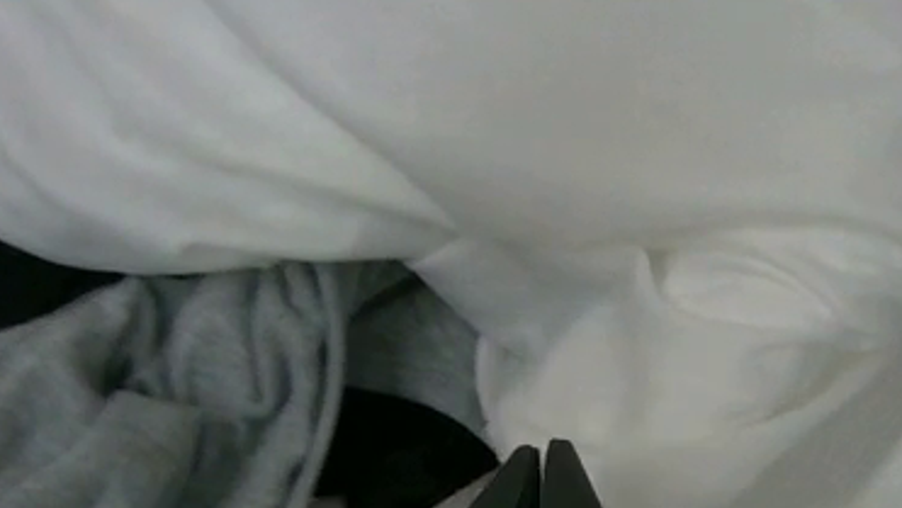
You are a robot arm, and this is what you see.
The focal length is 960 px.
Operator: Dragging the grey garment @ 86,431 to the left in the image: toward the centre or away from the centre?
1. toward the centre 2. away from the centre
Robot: 2. away from the centre
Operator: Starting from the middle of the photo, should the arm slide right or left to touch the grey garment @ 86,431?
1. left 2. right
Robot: 1. left
